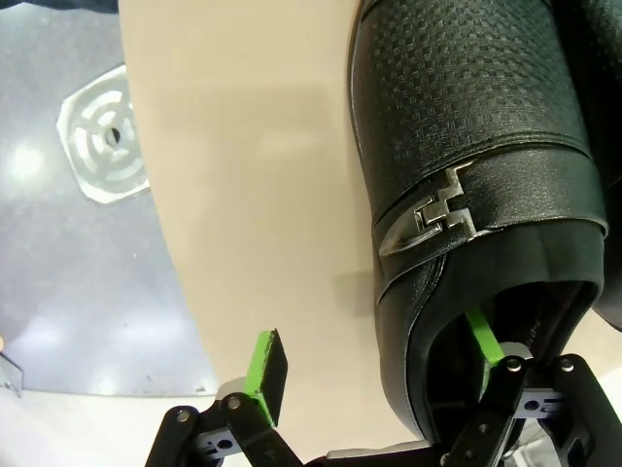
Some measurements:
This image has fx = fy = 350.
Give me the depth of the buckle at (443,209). Roughly 0.099 m from the viewpoint.
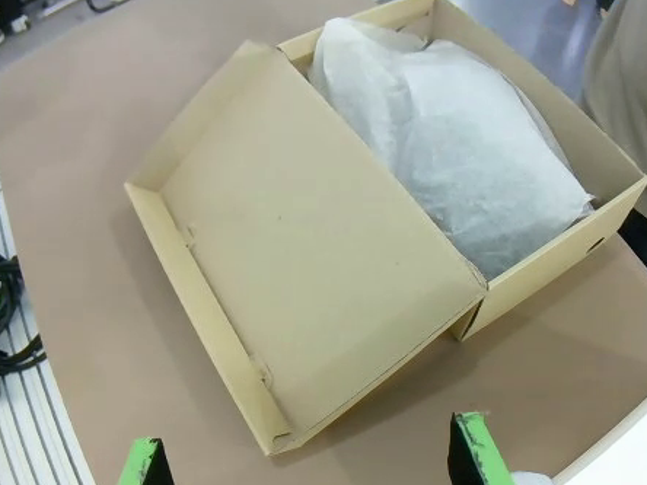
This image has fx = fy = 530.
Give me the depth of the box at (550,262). Roughly 0.427 m from the viewpoint.
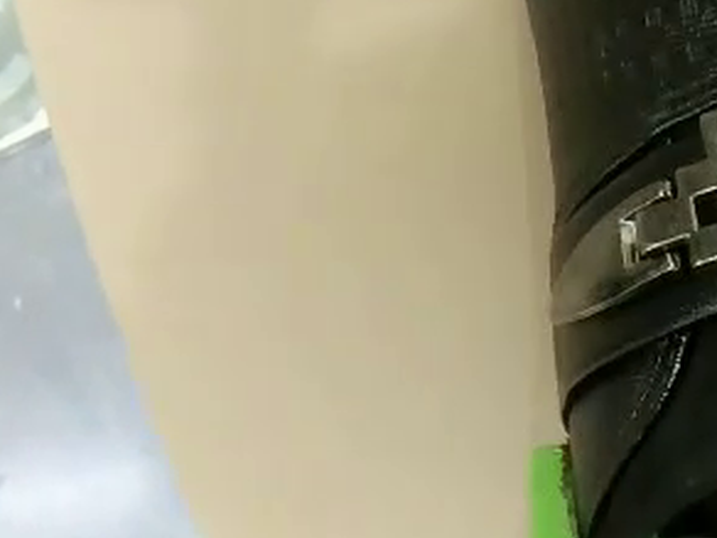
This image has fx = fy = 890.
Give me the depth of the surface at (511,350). Roughly 0.188 m from the viewpoint.
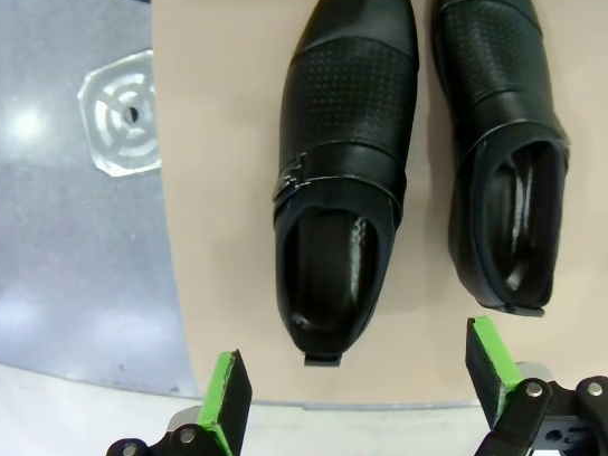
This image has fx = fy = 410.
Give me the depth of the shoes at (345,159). Roughly 0.219 m from the viewpoint.
